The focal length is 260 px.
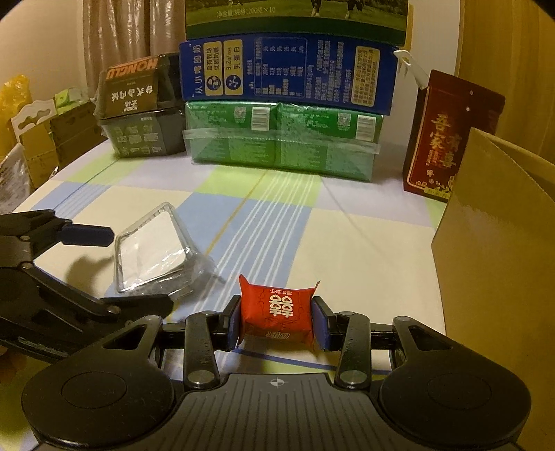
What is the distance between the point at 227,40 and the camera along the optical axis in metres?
0.248

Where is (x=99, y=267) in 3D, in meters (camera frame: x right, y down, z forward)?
(-0.168, 0.028, 0.206)

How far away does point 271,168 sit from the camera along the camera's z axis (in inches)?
13.72

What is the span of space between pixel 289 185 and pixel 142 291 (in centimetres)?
21.4

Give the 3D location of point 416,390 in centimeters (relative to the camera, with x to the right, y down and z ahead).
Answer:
(3.4, 3.7, 4.8)

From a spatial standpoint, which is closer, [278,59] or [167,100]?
[278,59]

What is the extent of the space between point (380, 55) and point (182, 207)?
0.944 ft

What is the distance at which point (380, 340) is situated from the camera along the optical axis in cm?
8.2

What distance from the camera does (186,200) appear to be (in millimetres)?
289

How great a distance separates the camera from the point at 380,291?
19.3 cm

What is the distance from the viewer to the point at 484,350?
9.8cm

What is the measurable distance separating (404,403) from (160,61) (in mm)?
437

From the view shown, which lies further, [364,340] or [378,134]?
[378,134]

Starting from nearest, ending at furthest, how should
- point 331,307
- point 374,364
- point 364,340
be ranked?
point 364,340
point 374,364
point 331,307

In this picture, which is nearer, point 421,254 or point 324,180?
point 421,254

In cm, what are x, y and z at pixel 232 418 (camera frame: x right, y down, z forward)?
(-0.9, 3.7, 4.4)

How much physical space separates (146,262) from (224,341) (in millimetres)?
115

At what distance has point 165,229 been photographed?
0.188 m

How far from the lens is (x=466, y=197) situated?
0.524 feet

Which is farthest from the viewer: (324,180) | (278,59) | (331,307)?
(324,180)

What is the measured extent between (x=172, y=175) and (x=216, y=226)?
141 millimetres

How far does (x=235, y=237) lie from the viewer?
0.242 meters

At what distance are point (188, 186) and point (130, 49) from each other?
4.729 feet
